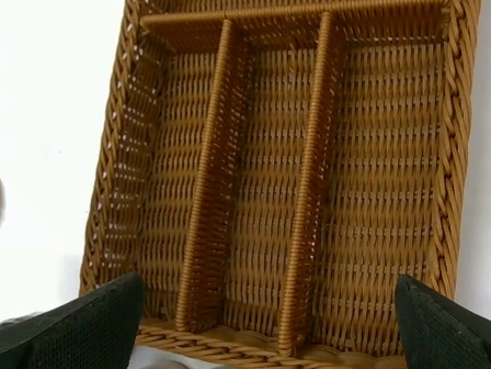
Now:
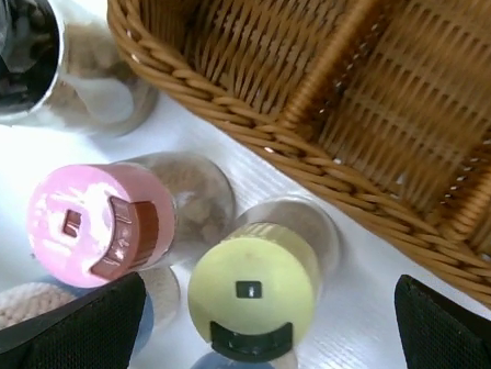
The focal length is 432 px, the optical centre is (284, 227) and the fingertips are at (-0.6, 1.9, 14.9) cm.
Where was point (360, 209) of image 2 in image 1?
[231, 359]
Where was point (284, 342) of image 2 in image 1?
out of view
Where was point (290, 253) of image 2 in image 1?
out of view
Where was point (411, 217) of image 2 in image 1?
[261, 351]
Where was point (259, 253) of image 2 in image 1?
out of view
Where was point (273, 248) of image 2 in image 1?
out of view
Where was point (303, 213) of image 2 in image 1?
out of view
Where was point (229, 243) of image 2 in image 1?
out of view
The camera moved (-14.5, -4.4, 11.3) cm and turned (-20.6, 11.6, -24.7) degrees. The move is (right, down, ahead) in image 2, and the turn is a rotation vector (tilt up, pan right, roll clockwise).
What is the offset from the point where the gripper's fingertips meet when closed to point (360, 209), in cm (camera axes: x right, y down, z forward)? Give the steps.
In image 1: (231, 359)
Lens distortion: small
Corrected for the turn = (231, 359) rotated by (20.6, -11.6, 24.7) degrees = (125, 153)
Parallax in x = 125 − 360 = -235 px
Pixels from centre = 125 − 284 = -159 px
Depth = (focal length × move right − pixels from centre × move ahead) / parallax = (432 × (-14.5) − (-159) × 11.3) / (-235) = (-6264 − (-1796.7)) / (-235) = -4467.3 / (-235) = 19.0 cm
Right of the camera = (x − centre x) × depth / focal length = (360 − 284) × 19.0 / 432 = 3.3 cm
Down from the camera = (y − centre y) × depth / focal length = (209 − 227) × 19.0 / 432 = -0.8 cm
From the fingertips = (right, down, depth) − fingertips = (3.3, -0.8, 19.0) − (-0.6, 1.9, 14.9) = (3.9, -2.7, 4.1) cm
If I closed now, would that point be between the fingertips? no
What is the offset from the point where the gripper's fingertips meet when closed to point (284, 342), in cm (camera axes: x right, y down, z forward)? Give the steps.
In image 1: out of view, so can't triangulate
Depth ≈ 15.4 cm
Right of the camera = (x − centre x) × depth / focal length = (284 − 284) × 15.4 / 432 = 0.0 cm
Down from the camera = (y − centre y) × depth / focal length = (342 − 227) × 15.4 / 432 = 4.1 cm
From the fingertips = (right, down, depth) − fingertips = (0.0, 4.1, 15.4) − (-0.6, 1.9, 14.9) = (0.6, 2.2, 0.5) cm
If I closed now, would that point be between the fingertips? maybe
